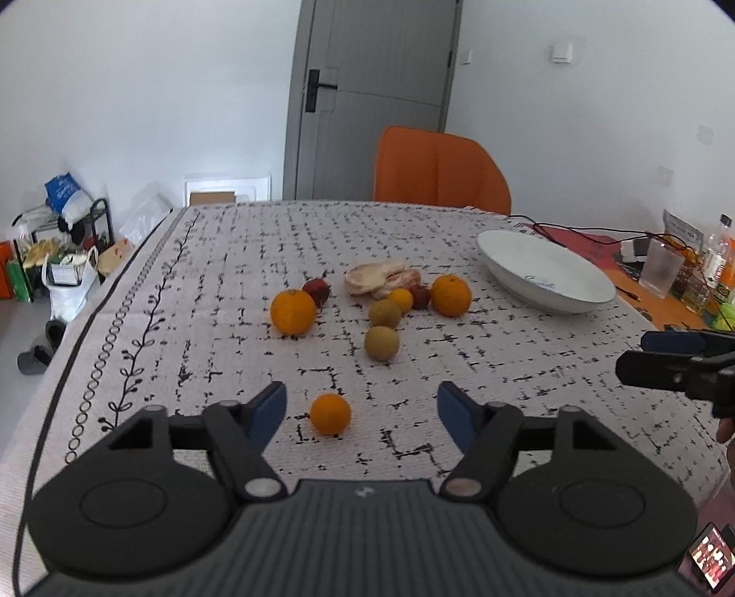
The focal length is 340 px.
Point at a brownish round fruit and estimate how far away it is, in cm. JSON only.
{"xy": [386, 313], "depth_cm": 29.2}
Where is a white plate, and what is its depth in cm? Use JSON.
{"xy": [542, 272], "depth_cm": 44.9}
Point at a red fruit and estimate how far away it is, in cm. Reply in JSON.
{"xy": [317, 287], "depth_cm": 31.0}
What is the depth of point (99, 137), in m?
1.231
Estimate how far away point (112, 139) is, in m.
1.268
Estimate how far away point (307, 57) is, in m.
1.363
